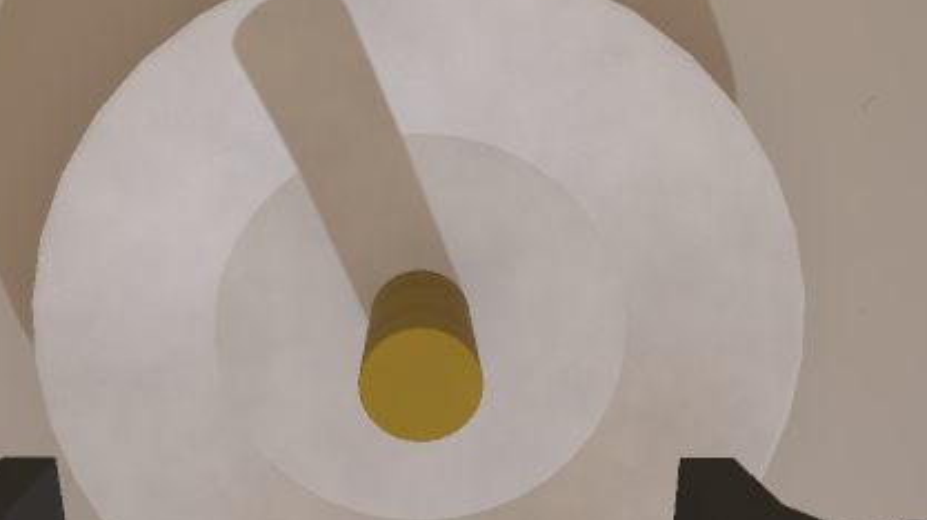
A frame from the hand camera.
Operator: State the lateral offset of the cylinder with respect to the gripper tips. Use cm. Positive means left.
Robot: -0.6
Operator: Needed: the hand-frame displacement taking the fingertips to the plate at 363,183. Use cm. Count left and up and forward as positive.
Robot: (1.5, 2.0, 16.0)
Operator: Is the point at 190,30 on the left or right of the gripper as seen in the photo?
Robot: left
Operator: Teleop check — nudging the hand 20cm forward, would it still be short of the cylinder? True or false?
Robot: False
Operator: To point the jaws dead-on at the point at 127,145, how much should they move horizontally and vertically in the tool frame? Use cm. Count left and up as positive.
Robot: (8.6, 3.4)
Operator: How much further along its pointing direction must the tool tip go to reach the level of the point at 190,30? Use cm.
Robot: 14.0
